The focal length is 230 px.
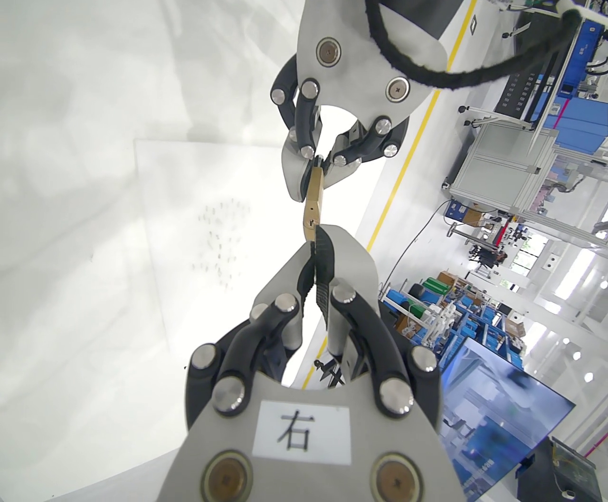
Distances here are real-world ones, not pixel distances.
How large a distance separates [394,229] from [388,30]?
2632 mm

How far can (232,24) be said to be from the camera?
0.20 meters

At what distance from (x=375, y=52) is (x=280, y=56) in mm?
187

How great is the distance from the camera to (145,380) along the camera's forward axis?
316 mm

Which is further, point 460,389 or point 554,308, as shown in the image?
point 554,308

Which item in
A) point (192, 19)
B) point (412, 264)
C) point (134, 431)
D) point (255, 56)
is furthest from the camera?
point (412, 264)

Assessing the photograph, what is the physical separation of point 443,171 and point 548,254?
4.08 meters

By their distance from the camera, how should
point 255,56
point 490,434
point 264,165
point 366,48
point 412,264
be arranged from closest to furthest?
point 366,48
point 255,56
point 264,165
point 490,434
point 412,264

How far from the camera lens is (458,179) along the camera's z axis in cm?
289.9

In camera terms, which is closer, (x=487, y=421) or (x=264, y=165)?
(x=264, y=165)

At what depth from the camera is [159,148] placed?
0.21 m

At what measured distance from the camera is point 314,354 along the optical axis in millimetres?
2501

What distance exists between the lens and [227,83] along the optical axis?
0.734 feet

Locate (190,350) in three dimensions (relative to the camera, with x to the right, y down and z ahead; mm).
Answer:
(-190, 182, 347)

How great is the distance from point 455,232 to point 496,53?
292.7 centimetres

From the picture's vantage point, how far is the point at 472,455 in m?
1.74

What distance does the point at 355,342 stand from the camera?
0.259 ft

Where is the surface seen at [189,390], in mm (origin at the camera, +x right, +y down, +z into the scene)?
(-37, 48, 66)

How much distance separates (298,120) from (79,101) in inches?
7.17

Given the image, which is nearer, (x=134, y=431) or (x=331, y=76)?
(x=331, y=76)

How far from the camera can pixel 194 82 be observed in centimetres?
20.6

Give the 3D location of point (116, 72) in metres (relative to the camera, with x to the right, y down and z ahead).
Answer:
(-0.159, -0.133, 0.168)

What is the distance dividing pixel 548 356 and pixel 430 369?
6.98 meters
